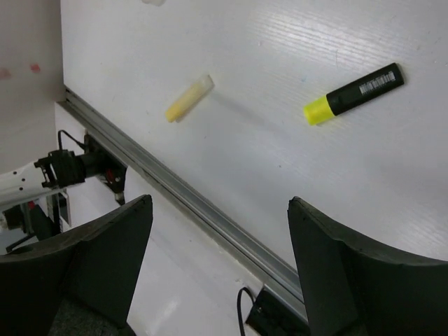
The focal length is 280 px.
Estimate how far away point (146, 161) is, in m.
0.613
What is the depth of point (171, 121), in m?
0.494
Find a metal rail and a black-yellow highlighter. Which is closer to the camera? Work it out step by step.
Metal rail: pixel (278, 276), depth: about 44.4 cm
Black-yellow highlighter: pixel (386, 78), depth: about 27.0 cm
Depths: 27.0 < 44.4
Closer: black-yellow highlighter
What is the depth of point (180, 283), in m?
0.637
